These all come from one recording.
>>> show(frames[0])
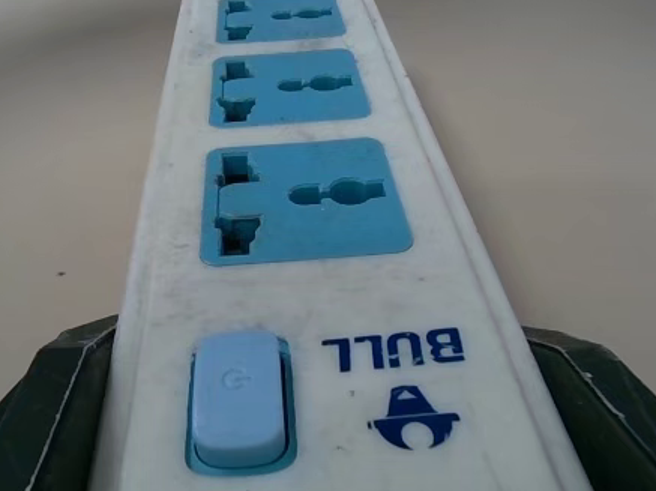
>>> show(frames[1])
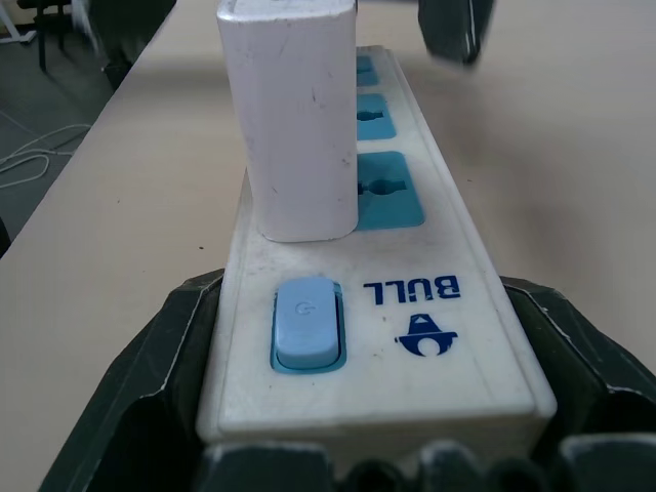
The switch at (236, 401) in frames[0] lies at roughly three inches from the camera.
